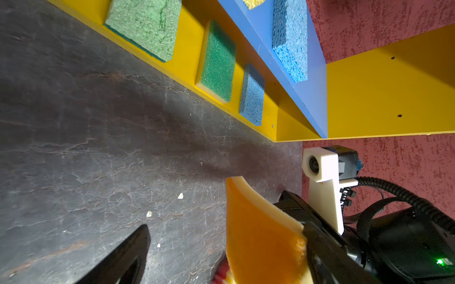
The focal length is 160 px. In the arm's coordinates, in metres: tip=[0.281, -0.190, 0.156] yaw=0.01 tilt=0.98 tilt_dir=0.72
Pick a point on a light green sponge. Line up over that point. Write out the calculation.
Light green sponge: pixel (144, 21)
Going straight down, the gripper lands at: (130, 196)
Offset right in the picture ≈ -0.007 m (measured in the arm's xy plane; from this camera angle, the point appears right of the landing spot)
Offset up in the picture ≈ 0.188 m
Picture right, in the arm's axes = (cos(yaw), sin(yaw)) = (cos(0.01), sin(0.01)) = (1.000, 0.010)
Picture up, in the arm's axes = (-sin(yaw), cos(yaw)) = (-0.010, 1.000)
Move = offset right * picture right + offset up * picture up = -0.007 * (1.000, 0.010) + 0.188 * (-0.010, 1.000) = (-0.009, 0.188) m
Target = tip + move = (0.281, -0.190) + (-0.009, 0.188) = (0.272, -0.002) m
Distance to move = sqrt((-0.009)^2 + 0.188^2) = 0.188 m
Already lined up (within 0.02 m)? 0.188 >= 0.02, so no
